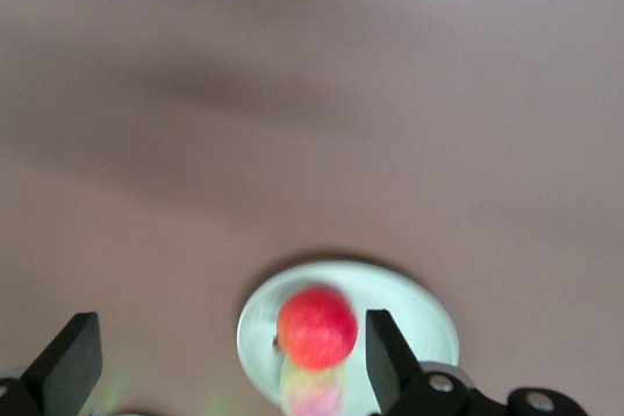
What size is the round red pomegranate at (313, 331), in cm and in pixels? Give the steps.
Physical span ≈ 7.9 cm
Edges: (288, 357), (345, 299)
Span in the image = √((345 - 288)² + (357 - 299)²) = 81 px
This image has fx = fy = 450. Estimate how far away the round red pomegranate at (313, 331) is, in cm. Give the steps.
Depth = focal length × physical span / span in the image = 450 × 7.9 / 81 = 43.9 cm
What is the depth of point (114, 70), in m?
0.41
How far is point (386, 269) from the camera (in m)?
0.45
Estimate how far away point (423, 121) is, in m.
0.38
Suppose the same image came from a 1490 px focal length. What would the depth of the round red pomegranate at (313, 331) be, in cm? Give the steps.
Depth = focal length × physical span / span in the image = 1490 × 7.9 / 81 = 145.3 cm
